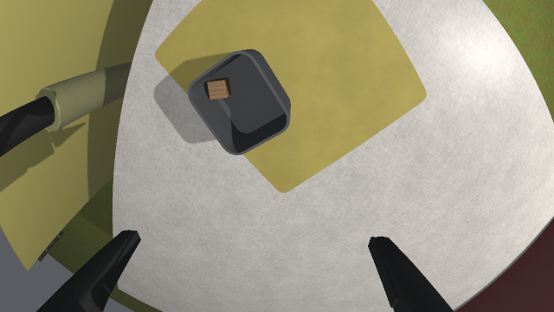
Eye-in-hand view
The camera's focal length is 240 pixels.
Determine whether the gripper is lined up with the bin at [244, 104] to a tolerance of 10 mm. (yes/no) no
the 3d offset from hand to the block in hand frame
[mm] left 56 mm, up 24 mm, forward 208 mm
In the wrist view, how should the gripper be shifted to sit in line with the point at [508, 81]? [mm] right 382 mm, up 73 mm
How far apart sideways are the gripper tips and the point at [434, 229], and in what direction? [mm] right 316 mm
